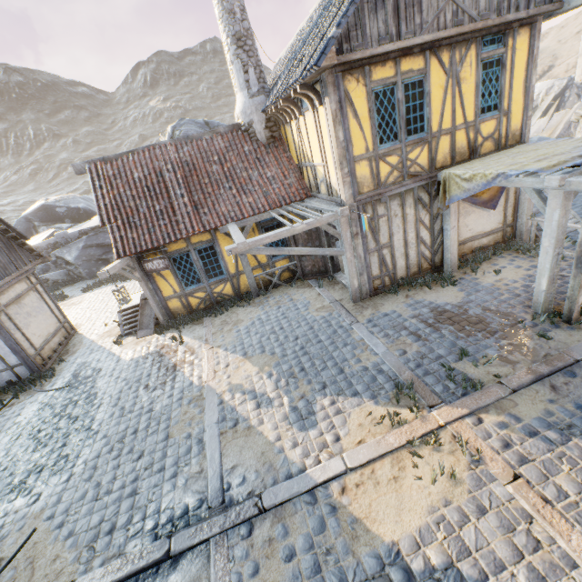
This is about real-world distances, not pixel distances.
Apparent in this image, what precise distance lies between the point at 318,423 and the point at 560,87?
53.9 metres

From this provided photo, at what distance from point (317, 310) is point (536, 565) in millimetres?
6603

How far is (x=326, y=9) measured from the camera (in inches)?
307

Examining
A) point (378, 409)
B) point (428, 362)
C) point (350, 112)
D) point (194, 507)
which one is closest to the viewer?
point (194, 507)

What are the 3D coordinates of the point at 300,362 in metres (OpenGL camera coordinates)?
(0.24, -1.76, -7.18)

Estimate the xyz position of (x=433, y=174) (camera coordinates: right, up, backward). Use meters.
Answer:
(3.88, 3.18, -7.93)

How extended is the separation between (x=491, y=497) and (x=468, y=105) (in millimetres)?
8603

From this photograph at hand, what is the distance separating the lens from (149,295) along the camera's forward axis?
995cm

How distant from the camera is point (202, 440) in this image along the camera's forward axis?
5.86 metres

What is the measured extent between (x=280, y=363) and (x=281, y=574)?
13.2ft

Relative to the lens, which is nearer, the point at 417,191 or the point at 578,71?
the point at 417,191

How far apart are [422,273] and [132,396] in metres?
9.10

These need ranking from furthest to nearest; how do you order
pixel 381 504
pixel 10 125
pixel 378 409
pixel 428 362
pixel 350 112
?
pixel 10 125 → pixel 350 112 → pixel 428 362 → pixel 378 409 → pixel 381 504

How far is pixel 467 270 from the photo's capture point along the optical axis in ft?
29.4

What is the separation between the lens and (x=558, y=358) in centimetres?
541

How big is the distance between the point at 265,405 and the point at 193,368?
2823mm

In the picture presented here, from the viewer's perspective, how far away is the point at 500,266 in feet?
28.5

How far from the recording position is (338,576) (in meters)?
3.59

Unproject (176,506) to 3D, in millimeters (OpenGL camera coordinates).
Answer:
(-1897, -3574, -4836)

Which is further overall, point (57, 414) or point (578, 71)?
point (578, 71)

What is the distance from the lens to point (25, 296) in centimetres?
1034

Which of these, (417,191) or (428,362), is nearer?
(428,362)

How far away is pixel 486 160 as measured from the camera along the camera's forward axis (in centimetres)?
735
